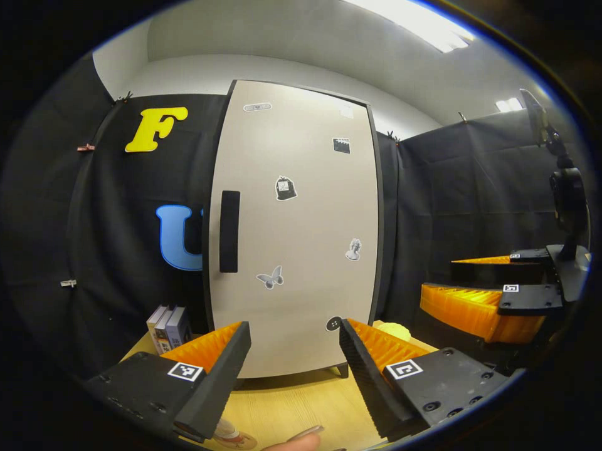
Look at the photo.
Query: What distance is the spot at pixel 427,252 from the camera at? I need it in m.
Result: It's about 1.070 metres away.
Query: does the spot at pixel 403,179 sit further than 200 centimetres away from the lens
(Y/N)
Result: N
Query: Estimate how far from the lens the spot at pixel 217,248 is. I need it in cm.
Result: Somewhere near 34.9 centimetres.
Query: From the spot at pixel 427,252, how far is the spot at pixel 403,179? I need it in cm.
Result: Just about 61.5 centimetres.
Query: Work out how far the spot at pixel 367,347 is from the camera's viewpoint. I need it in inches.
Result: Close to 3.6 inches.
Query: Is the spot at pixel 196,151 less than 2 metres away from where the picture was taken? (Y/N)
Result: Y
